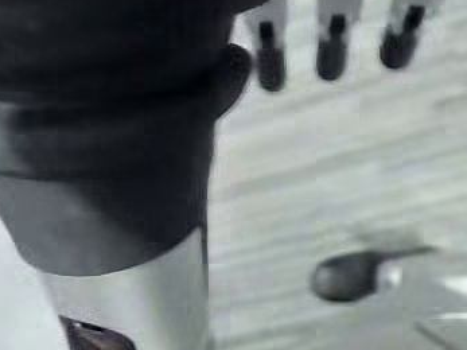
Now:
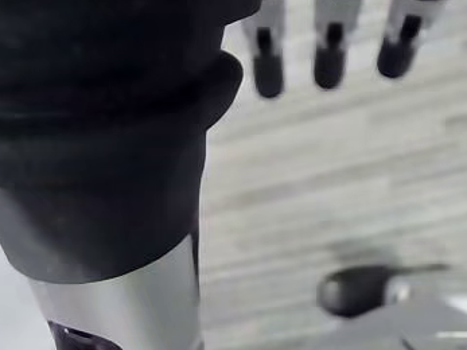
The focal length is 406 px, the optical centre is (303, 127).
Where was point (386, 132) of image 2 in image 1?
[377, 117]
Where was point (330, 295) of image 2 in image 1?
[322, 282]
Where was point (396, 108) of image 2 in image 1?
[385, 93]
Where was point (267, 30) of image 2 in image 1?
on the gripper
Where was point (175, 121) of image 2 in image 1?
on the gripper
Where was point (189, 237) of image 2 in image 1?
on the gripper
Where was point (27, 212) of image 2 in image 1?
on the gripper
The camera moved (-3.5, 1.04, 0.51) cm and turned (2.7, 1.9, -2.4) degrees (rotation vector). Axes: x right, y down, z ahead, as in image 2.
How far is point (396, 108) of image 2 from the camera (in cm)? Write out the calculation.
In image 1: (385, 93)
Lens distortion: small
With the camera's turn undone = (385, 93) rotated by (-2.7, -1.9, 2.4) degrees = (372, 115)
Shift in x = 372 − 396 = -24 px
Pixels from centre = 372 − 303 = 69 px
Depth = (focal length × move right − pixels from centre × move ahead) ÷ shift = (406 × (-3.5) − 69 × 0.51) ÷ (-24) = (-1421 − 35.19) ÷ (-24) = -1456.19 ÷ (-24) = 60.7 cm
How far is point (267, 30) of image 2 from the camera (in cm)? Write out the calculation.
In image 1: it moves with the camera, so can't triangulate
Estimated depth ≈ 13.6 cm
